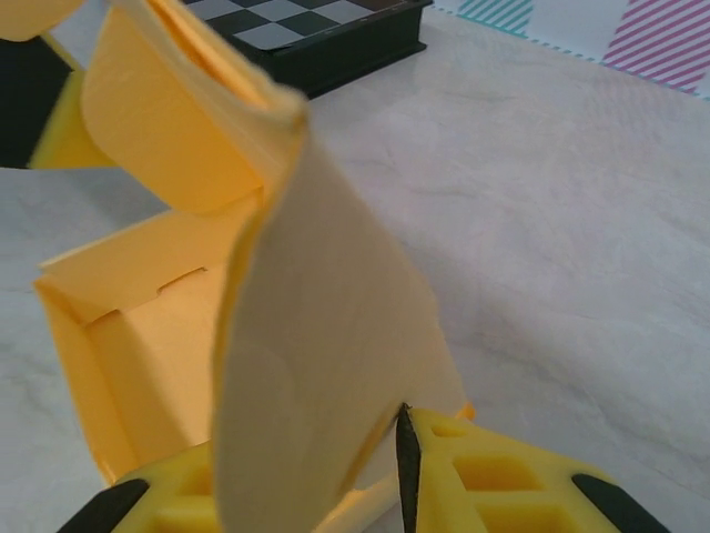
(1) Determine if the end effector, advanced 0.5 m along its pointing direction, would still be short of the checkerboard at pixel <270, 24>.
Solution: No
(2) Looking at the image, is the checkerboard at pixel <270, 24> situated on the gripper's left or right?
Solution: Left
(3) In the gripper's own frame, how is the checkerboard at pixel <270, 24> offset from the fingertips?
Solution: 0.068 m to the left / 0.094 m up / 0.334 m forward
